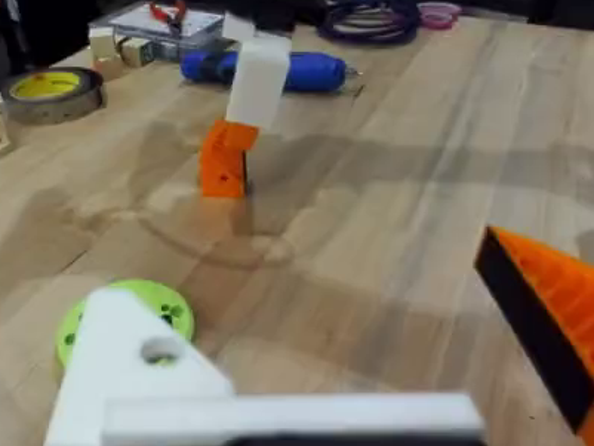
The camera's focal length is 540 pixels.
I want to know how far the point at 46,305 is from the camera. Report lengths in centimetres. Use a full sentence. The estimated depth of the point at 46,305 from the camera is 37.9 cm.
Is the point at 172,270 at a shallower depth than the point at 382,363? no
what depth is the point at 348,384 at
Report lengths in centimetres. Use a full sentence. Measured from the camera, the point at 348,384 is 34.3 cm away.
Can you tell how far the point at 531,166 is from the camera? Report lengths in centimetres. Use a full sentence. From where the picture was taken, the point at 531,166 is about 54.7 cm away.
